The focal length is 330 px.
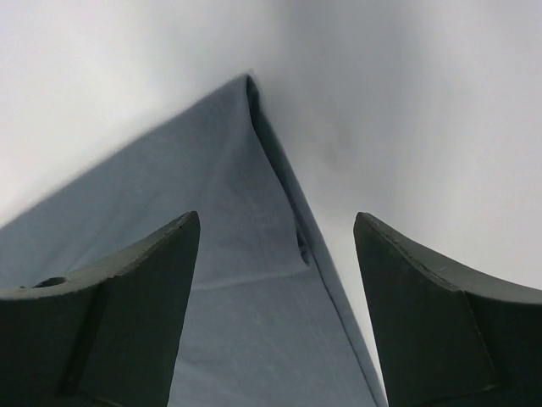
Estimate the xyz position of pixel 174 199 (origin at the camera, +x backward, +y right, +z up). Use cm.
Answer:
(-23.7, -7.4, -0.6)

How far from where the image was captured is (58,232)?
29.0 centimetres

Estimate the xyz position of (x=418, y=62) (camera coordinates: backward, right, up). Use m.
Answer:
(-0.169, 0.074, 0.066)

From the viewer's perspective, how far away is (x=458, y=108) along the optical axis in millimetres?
168

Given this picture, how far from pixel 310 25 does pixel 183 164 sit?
0.388 ft

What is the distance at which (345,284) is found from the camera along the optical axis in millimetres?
212

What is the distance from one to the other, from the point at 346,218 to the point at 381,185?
2.9cm

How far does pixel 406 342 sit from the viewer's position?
0.090 meters

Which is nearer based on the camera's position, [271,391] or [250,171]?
[250,171]

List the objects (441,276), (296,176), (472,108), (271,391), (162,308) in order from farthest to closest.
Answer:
(271,391), (296,176), (472,108), (162,308), (441,276)

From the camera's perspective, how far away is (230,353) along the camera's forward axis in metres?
0.259

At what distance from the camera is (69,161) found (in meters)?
0.268

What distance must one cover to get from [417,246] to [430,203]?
91 mm

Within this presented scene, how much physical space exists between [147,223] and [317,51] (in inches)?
6.88

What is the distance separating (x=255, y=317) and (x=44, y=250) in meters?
0.218

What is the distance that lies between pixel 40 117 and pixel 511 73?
32.7 centimetres

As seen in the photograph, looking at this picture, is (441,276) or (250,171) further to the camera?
(250,171)

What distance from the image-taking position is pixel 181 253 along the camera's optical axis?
11.6 cm

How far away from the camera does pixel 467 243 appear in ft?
0.598

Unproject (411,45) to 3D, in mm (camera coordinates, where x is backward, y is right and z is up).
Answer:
(-168, 69, 74)

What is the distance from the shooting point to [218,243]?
0.753 ft

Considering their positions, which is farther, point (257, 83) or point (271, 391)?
point (271, 391)

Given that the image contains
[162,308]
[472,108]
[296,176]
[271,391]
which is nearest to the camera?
[162,308]
